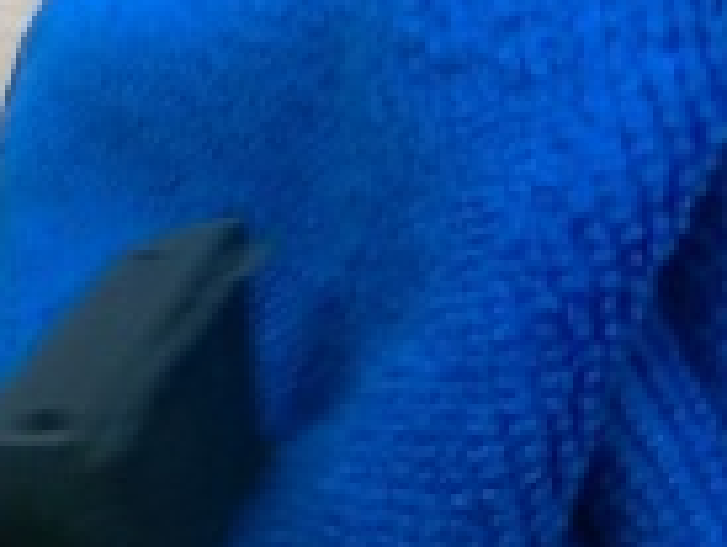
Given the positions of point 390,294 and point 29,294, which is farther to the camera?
point 29,294

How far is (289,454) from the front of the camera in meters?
0.091

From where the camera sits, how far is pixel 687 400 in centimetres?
8.0

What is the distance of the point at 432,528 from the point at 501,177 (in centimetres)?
2.5

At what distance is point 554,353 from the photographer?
3.02 inches

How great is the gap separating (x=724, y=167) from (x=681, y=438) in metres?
0.019

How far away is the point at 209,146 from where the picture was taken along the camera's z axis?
114mm

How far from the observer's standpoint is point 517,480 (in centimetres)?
7.9

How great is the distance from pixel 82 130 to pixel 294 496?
6.3 cm

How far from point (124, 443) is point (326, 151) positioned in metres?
0.039

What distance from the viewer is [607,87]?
7.5 centimetres

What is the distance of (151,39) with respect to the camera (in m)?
0.120

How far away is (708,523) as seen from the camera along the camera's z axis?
7.8 centimetres

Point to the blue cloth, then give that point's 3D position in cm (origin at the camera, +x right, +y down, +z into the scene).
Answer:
(612,124), at (1.7, -1.0, 7.5)

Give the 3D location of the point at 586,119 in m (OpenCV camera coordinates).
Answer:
(0.015, -0.010, 0.076)

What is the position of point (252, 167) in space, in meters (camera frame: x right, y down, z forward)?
(-0.010, -0.010, 0.109)
